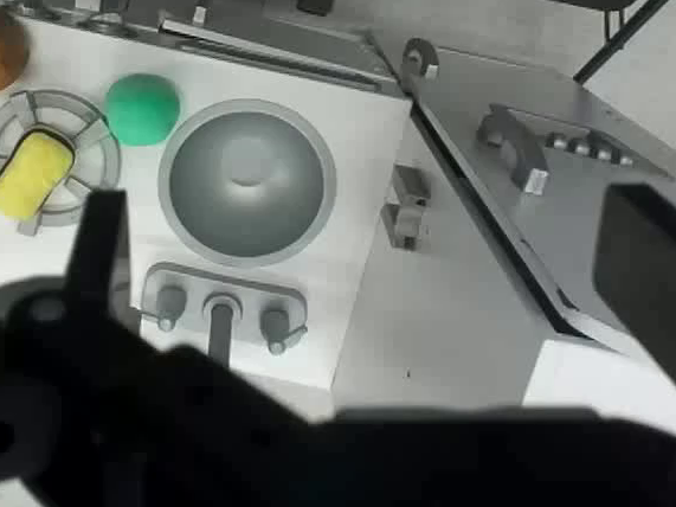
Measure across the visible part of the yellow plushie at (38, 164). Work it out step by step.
True span ≈ 8.6 cm
Opposite edges: (3, 214), (59, 136)
Span in the image = √((59 − 3)² + (214 − 136)²) = 96 px
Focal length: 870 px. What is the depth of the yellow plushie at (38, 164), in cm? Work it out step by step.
Distance = focal length × true span ÷ span in the image = 870 × 8.6 ÷ 96 = 77.9 cm
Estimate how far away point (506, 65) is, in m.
1.025
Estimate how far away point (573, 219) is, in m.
0.521
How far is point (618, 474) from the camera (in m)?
0.090
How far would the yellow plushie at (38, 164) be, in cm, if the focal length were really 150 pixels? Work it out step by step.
Distance = focal length × true span ÷ span in the image = 150 × 8.6 ÷ 96 = 13.4 cm
